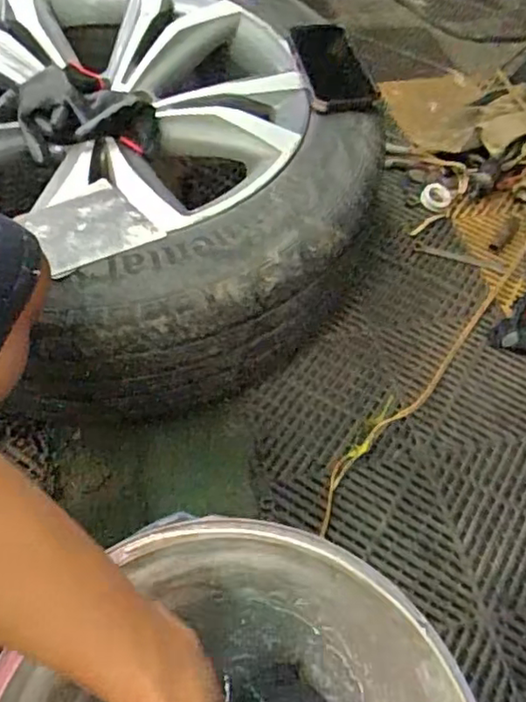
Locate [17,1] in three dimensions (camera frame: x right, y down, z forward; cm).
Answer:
(-34.8, -49.6, 89.0)

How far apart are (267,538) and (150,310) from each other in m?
0.29

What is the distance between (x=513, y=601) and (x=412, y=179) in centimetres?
67.0

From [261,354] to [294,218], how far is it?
0.525 ft

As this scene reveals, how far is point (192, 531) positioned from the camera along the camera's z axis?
38.7cm

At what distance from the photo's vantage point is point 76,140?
0.76 m

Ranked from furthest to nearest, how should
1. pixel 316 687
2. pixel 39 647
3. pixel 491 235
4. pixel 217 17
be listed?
pixel 491 235, pixel 217 17, pixel 316 687, pixel 39 647

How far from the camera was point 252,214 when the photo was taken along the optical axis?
2.195 ft

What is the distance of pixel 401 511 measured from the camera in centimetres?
74.7

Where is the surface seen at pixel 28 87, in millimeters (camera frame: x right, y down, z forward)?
(-289, -323, 769)

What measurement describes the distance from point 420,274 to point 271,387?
314 mm

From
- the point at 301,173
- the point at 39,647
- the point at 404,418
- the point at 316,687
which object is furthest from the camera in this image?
the point at 404,418

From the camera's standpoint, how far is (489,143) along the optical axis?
1.05 metres

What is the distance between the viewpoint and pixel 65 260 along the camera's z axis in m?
0.61

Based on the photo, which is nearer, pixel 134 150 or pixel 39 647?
pixel 39 647

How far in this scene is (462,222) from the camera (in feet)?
3.40

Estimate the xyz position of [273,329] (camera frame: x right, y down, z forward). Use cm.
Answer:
(1.2, -2.4, 70.1)

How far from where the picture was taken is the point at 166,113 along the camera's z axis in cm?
79.4

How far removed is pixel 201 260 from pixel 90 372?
166 millimetres

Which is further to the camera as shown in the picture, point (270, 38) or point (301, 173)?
point (270, 38)

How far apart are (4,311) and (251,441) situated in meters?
0.41

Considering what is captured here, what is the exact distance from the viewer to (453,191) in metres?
1.06

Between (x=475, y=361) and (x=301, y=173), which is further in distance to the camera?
(x=475, y=361)
